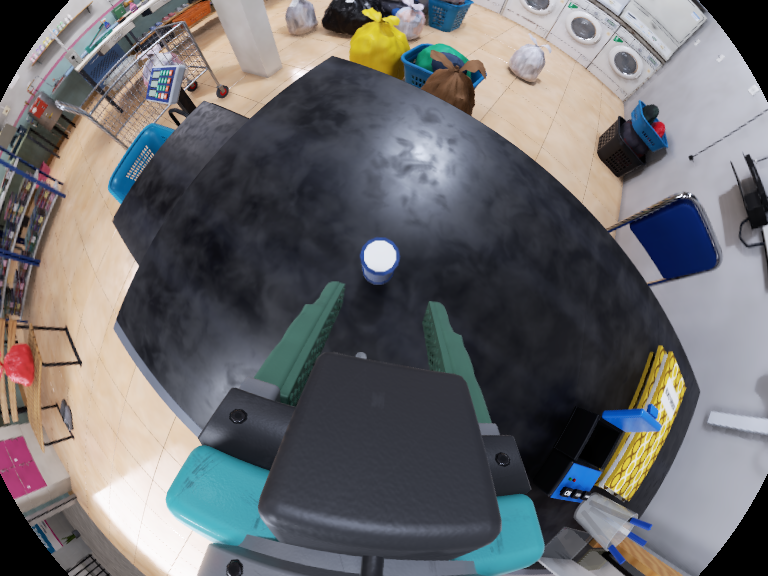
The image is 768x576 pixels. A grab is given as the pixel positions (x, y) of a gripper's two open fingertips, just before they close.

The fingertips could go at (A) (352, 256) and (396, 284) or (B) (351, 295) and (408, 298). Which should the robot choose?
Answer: A

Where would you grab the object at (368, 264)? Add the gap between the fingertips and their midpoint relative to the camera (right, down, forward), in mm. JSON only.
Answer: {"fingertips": [[350, 265], [406, 263]], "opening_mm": 51, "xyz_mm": [-5, -21, 233]}

